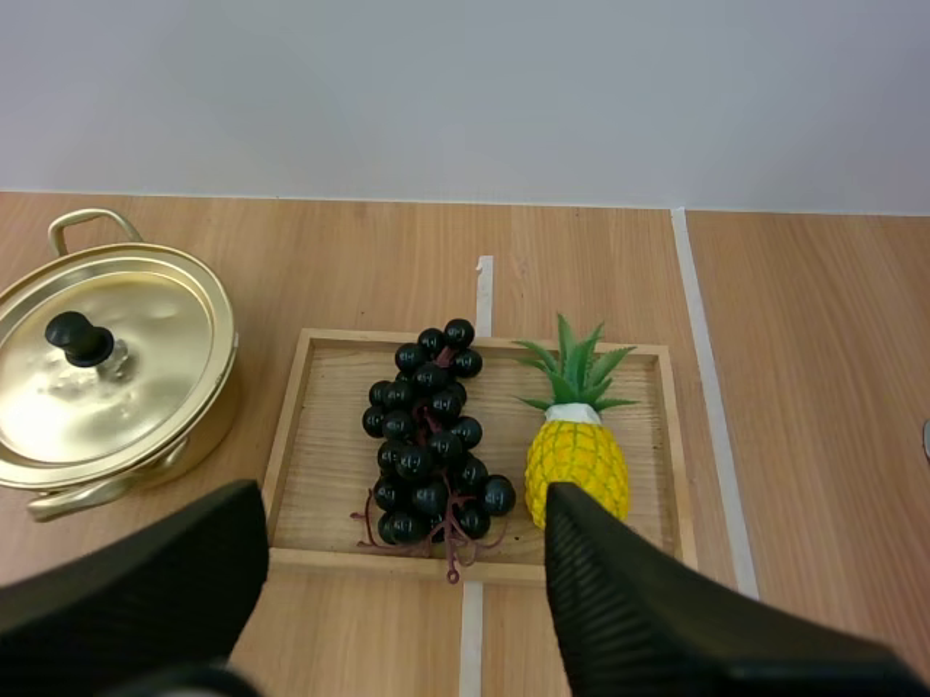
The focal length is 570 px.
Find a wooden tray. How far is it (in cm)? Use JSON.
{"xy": [321, 468], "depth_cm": 37.1}
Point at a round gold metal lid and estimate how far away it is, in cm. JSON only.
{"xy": [79, 421], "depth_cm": 31.9}
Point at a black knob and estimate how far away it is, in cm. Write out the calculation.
Position in the image: (85, 341)
Opposite edges: (65, 353), (92, 325)
Apparent span = √((92 - 65)² + (353 - 325)²) = 39 px
Physical span ≈ 2.2 cm
Depth = focal length · physical span / apparent span = 570 · 2.2 / 39 = 32.2 cm
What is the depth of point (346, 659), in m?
0.323
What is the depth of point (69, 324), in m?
0.316
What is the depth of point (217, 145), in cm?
45.4
